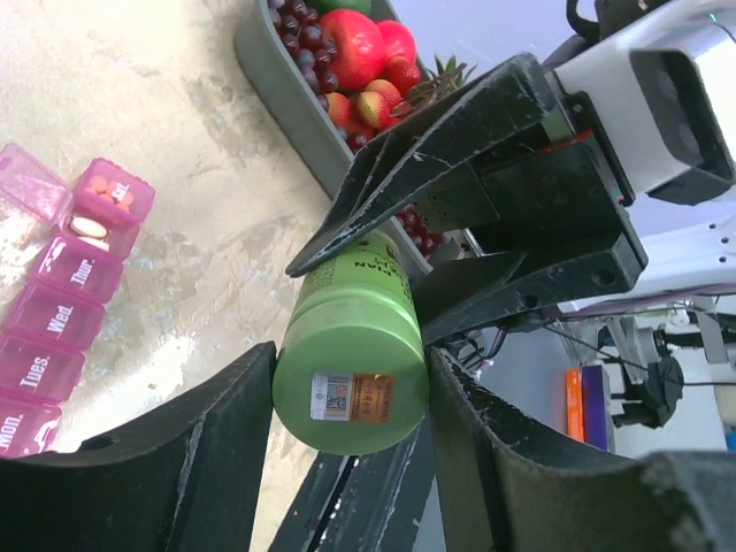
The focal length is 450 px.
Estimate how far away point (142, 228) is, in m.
0.30
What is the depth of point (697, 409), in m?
1.75
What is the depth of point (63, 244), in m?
0.24
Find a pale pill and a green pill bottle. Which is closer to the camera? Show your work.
Pale pill: pixel (85, 227), depth ≈ 26.7 cm
Green pill bottle: pixel (351, 378), depth ≈ 13.5 cm
Depths: 13.5 < 26.7
Closer: green pill bottle
